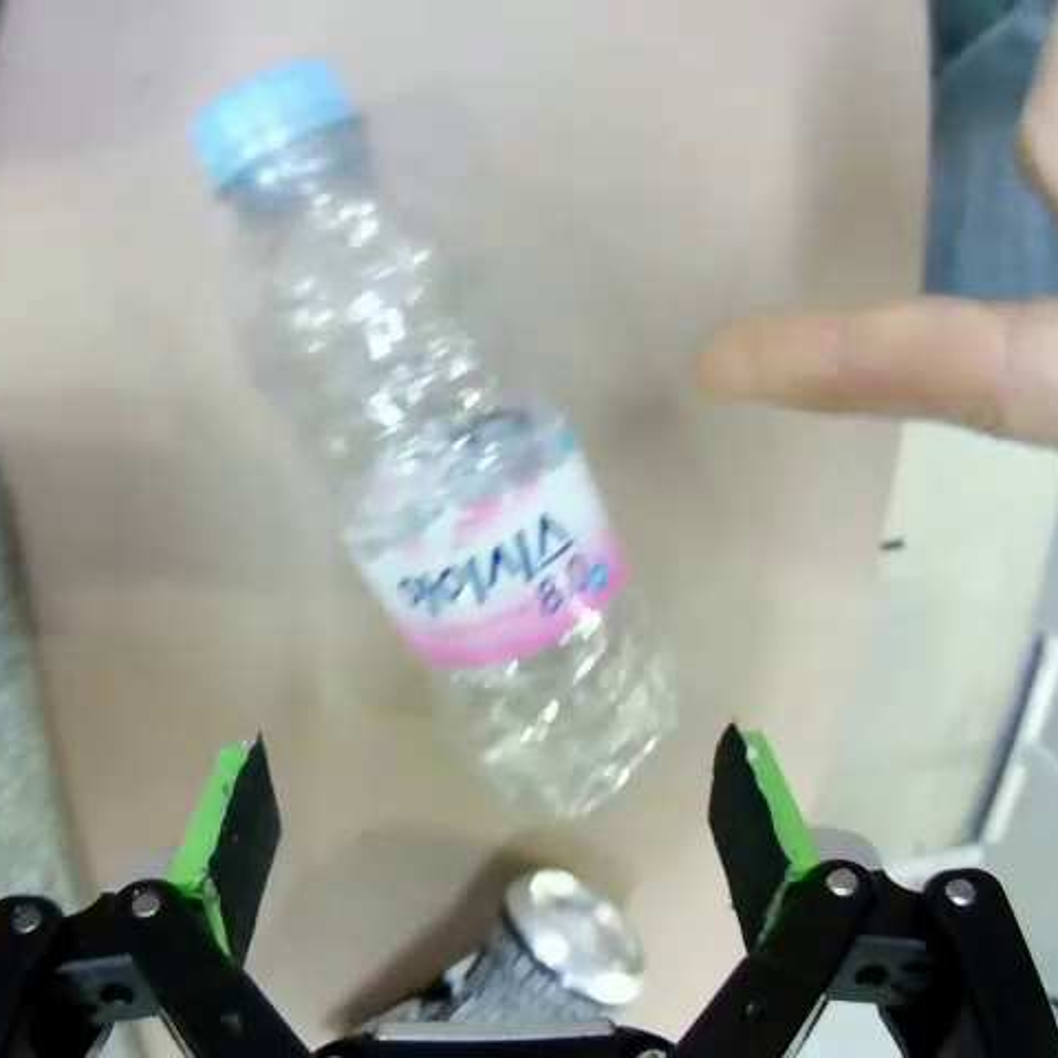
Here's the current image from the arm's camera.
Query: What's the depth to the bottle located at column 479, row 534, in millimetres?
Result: Approx. 140 millimetres
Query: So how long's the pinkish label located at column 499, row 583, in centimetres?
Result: Approx. 4.4 centimetres
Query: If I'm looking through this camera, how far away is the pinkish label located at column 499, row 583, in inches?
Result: Approx. 5.6 inches
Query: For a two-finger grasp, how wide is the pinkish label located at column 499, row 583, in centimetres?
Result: Approx. 3.0 centimetres
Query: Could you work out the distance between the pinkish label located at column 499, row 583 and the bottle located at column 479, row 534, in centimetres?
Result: Approx. 0.9 centimetres
